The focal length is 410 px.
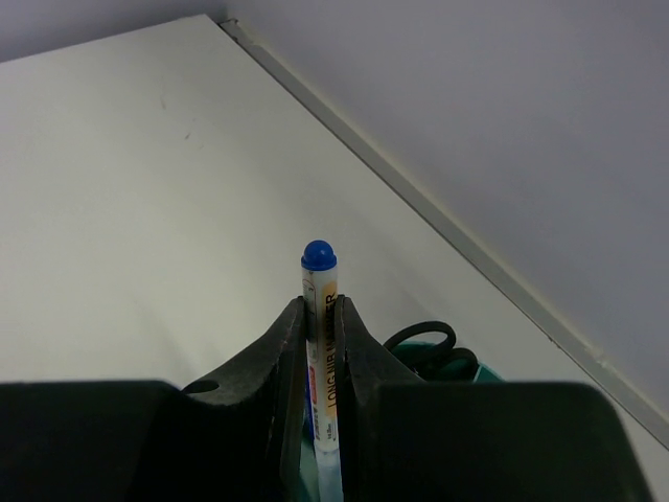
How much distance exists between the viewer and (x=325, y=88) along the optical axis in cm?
49.2

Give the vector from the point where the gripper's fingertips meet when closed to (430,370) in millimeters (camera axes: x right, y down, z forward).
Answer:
(57, 46, 81)

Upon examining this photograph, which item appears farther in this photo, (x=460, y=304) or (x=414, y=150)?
(x=414, y=150)

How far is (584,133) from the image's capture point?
300 millimetres

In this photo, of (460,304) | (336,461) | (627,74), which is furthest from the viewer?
(460,304)

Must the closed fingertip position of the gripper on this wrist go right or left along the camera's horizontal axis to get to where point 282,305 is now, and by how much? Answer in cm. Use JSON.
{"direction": "left", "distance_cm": 3.9}

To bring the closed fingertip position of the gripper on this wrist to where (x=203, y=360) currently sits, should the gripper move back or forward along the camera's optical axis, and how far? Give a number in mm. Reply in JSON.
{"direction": "forward", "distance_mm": 155}

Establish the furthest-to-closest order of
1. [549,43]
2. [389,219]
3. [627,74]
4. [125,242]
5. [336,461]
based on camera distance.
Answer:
[389,219]
[125,242]
[549,43]
[627,74]
[336,461]

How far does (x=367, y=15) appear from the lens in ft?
1.294

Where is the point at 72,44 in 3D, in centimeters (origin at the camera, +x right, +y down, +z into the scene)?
(-29.9, -23.7, 46.2)

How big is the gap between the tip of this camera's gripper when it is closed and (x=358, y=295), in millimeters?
213

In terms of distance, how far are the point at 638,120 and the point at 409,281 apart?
206 millimetres

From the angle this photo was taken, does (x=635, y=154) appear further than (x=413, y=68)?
No

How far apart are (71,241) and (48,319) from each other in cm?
6.8

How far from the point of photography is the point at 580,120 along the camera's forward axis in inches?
11.73

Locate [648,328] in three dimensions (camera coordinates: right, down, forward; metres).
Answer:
(0.258, 0.062, 0.338)

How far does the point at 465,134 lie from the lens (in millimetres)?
380

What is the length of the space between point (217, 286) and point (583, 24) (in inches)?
12.65

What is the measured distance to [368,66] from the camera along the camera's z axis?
42.6 centimetres

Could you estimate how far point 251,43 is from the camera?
53.3cm

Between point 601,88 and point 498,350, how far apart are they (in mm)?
217

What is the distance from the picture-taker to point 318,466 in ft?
0.591

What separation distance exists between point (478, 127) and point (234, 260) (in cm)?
24.4

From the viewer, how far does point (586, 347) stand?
0.387 m

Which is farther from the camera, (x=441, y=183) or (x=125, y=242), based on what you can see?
(x=441, y=183)

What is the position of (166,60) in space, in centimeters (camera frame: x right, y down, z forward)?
(-19.6, -22.3, 47.1)

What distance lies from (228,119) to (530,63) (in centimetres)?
29.3
